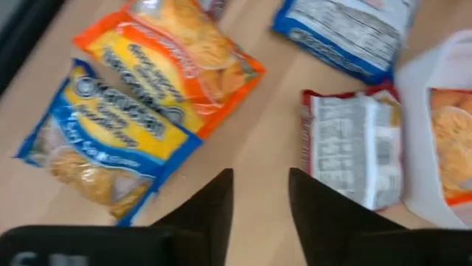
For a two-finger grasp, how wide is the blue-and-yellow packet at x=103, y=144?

3.8 inches.

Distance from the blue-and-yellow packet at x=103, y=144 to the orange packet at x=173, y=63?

3.8 inches.

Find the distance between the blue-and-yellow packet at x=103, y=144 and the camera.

8.4 inches.

